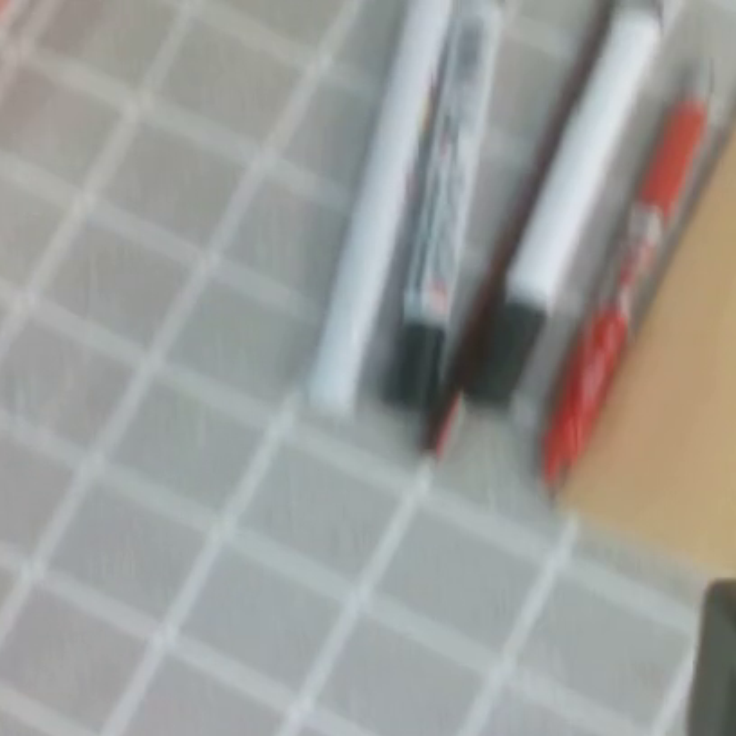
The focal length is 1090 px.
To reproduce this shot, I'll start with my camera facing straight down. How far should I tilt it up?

14°.

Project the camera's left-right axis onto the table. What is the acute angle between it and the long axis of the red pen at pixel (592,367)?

68°.

